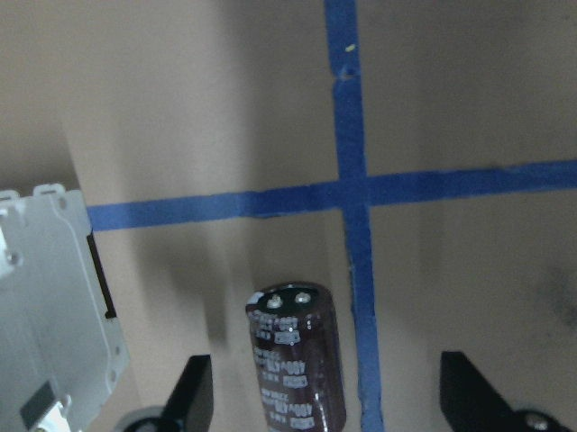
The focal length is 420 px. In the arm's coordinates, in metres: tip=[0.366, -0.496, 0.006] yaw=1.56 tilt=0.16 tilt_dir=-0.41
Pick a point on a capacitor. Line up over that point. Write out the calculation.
Capacitor: at (297, 361)
Spot straight below the gripper: (323, 366)
Gap right in the picture ≈ -0.009 m
Gap up in the picture ≈ 0.017 m
Picture right, in the arm's axes = (cos(yaw), sin(yaw)) = (cos(1.56), sin(1.56)) = (0.011, 1.000)
Picture up, in the arm's axes = (-sin(yaw), cos(yaw)) = (-1.000, 0.011)
Move = gap right · picture right + gap up · picture up = -0.009 · (0.011, 1.000) + 0.017 · (-1.000, 0.011) = (-0.017, -0.009) m
Goal = tip + move = (0.366, -0.496) + (-0.017, -0.009) = (0.349, -0.505) m
Length of the move = √((-0.017)² + (-0.009)²) = 0.019 m
Lined up before moving (within 0.02 m)? 0.019 < 0.02, so yes
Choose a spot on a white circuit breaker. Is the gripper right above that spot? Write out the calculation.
White circuit breaker: at (50, 307)
Spot straight below the gripper: (323, 366)
Gap right in the picture ≈ -0.086 m
Gap up in the picture ≈ 0.037 m
Picture right, in the arm's axes = (cos(yaw), sin(yaw)) = (cos(1.56), sin(1.56)) = (0.011, 1.000)
Picture up, in the arm's axes = (-sin(yaw), cos(yaw)) = (-1.000, 0.011)
Move = gap right · picture right + gap up · picture up = -0.086 · (0.011, 1.000) + 0.037 · (-1.000, 0.011) = (-0.038, -0.086) m
Goal = tip + move = (0.366, -0.496) + (-0.038, -0.086) = (0.328, -0.582) m
Length of the move = √((-0.038)² + (-0.086)²) = 0.094 m
Lined up (within 0.02 m)? 0.094 ≥ 0.02, so no
